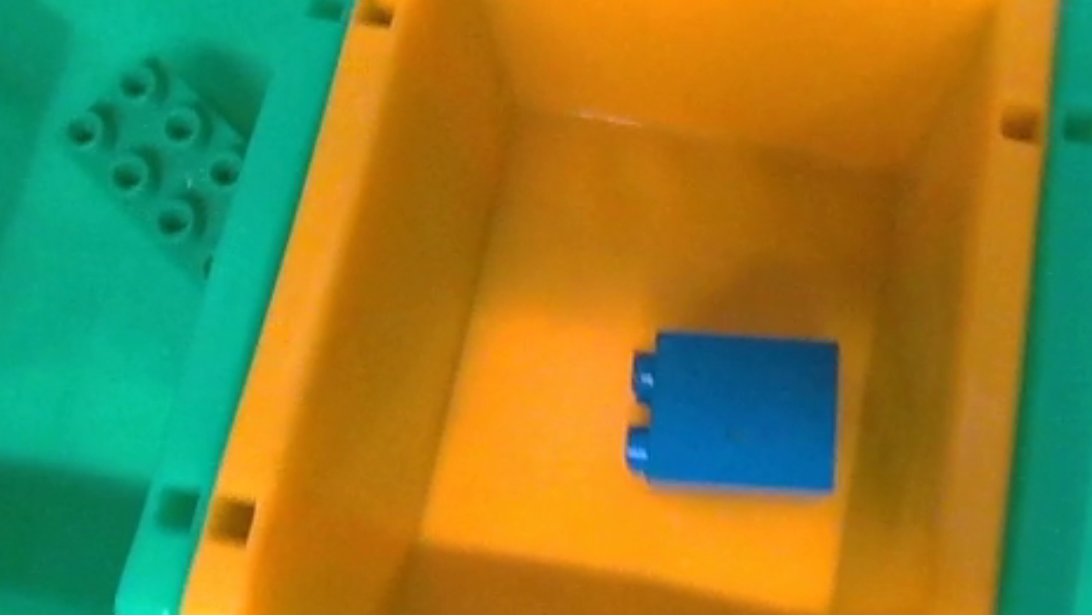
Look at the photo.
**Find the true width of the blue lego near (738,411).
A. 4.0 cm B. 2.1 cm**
A

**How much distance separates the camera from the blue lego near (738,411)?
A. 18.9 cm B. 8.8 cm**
A

